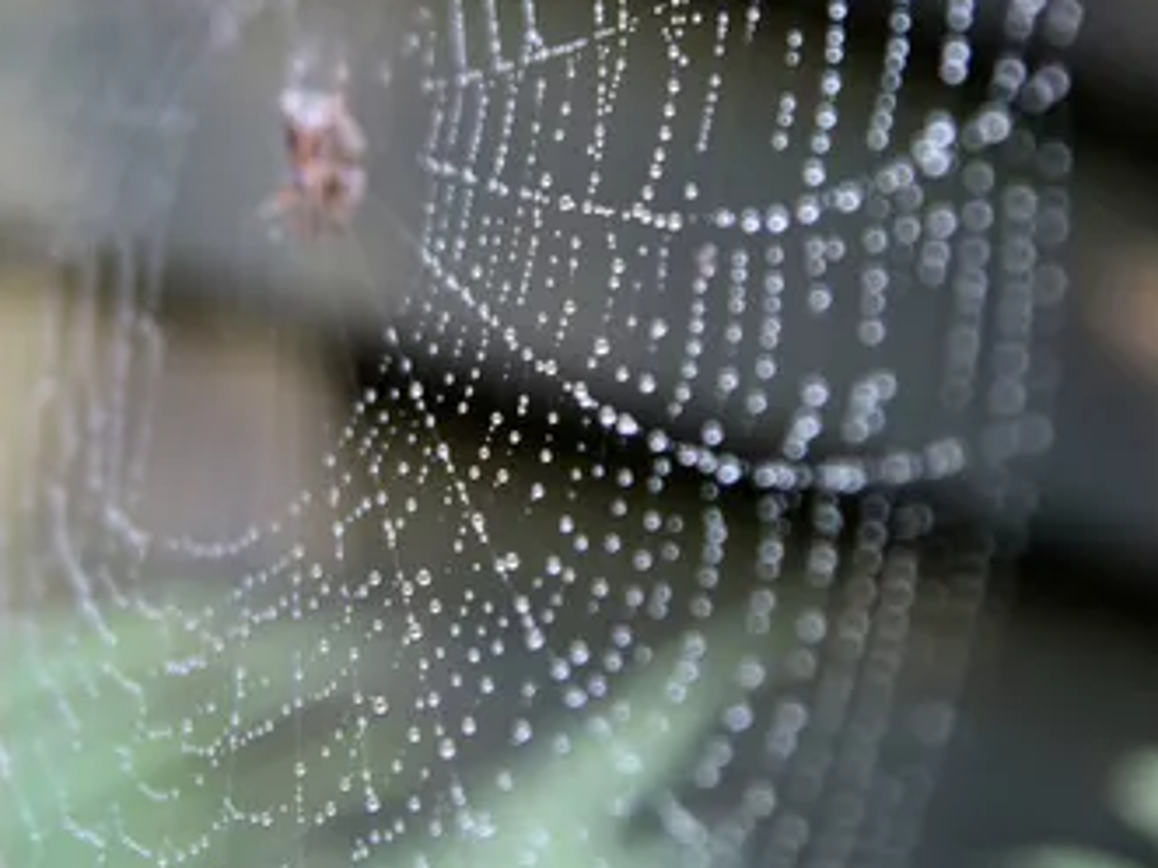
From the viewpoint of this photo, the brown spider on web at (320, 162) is 28.7 cm away.
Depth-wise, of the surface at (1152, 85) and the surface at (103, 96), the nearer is the surface at (103, 96).
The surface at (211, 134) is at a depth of 29.6 cm.
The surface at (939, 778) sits 35.3 cm from the camera.
